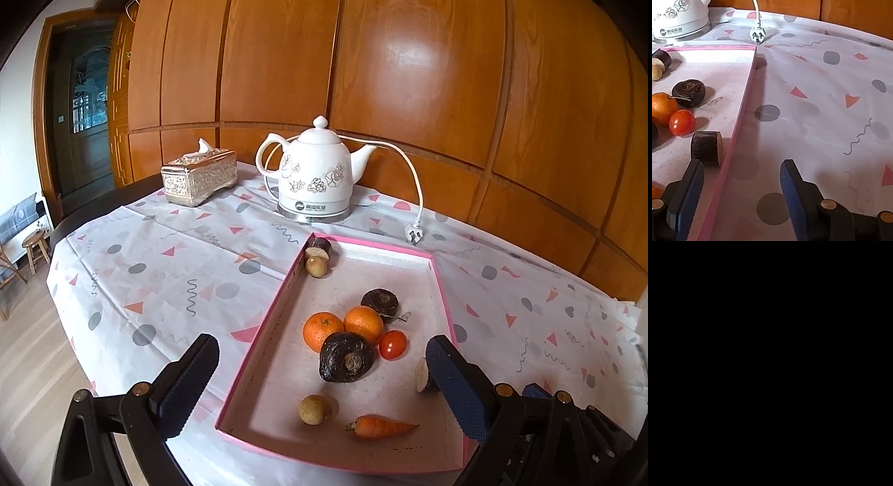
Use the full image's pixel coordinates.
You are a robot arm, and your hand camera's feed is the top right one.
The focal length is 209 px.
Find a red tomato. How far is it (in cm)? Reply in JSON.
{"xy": [682, 123], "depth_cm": 21.8}
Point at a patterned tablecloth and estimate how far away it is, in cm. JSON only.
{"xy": [881, 126], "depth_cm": 23.6}
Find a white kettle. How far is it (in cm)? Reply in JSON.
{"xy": [678, 8], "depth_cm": 40.7}
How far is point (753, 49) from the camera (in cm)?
31.8
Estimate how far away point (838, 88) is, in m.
0.30
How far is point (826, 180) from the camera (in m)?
0.18
